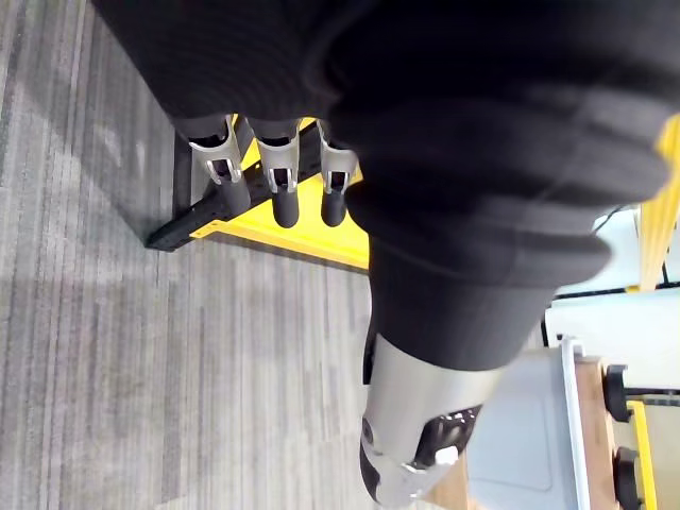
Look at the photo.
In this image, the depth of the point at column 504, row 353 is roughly 7 centimetres.
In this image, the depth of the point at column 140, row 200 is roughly 59 centimetres.
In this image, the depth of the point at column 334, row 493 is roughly 82 centimetres.
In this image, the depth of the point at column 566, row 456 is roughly 90 centimetres.
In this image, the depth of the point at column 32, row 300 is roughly 47 centimetres.
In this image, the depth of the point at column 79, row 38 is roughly 55 centimetres.
